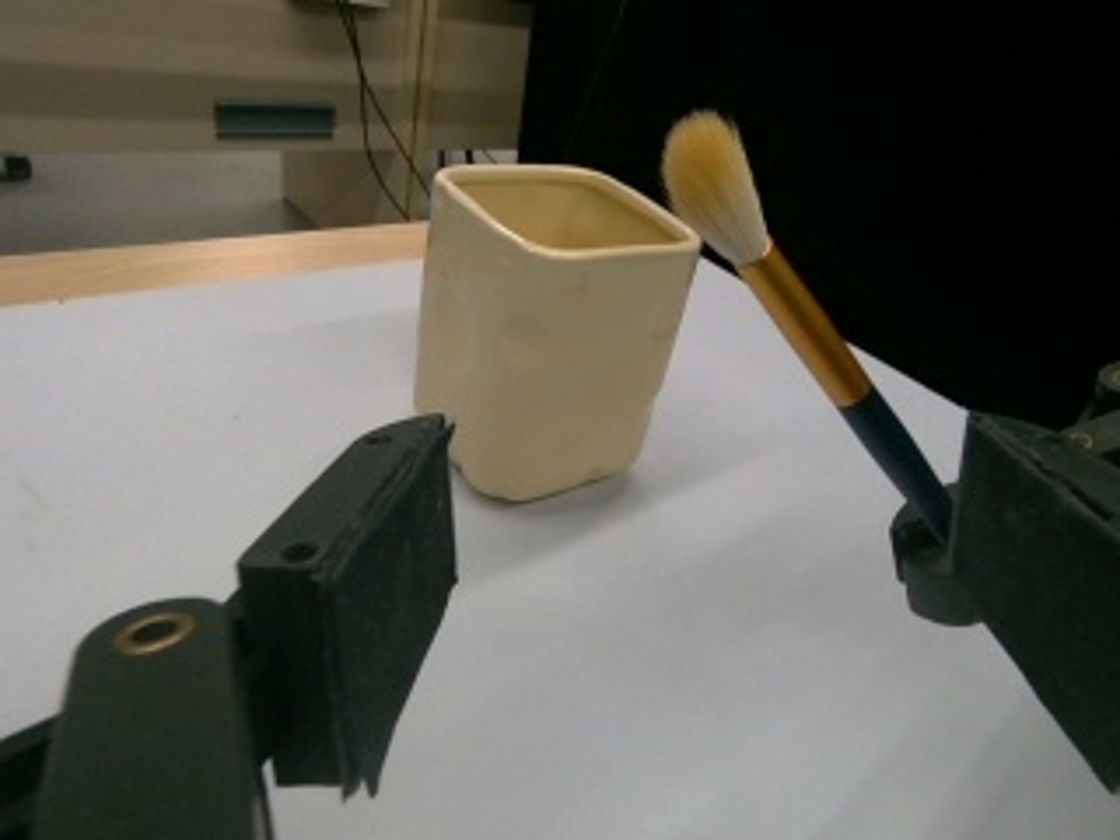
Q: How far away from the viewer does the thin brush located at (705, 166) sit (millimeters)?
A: Close to 98 mm.
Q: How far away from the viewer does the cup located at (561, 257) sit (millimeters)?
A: Close to 237 mm.
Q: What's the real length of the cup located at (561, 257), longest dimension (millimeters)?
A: My estimate is 135 mm.
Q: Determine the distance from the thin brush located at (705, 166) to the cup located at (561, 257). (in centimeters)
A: My estimate is 14.3 cm.
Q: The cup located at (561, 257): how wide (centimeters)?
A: Roughly 9.5 cm.
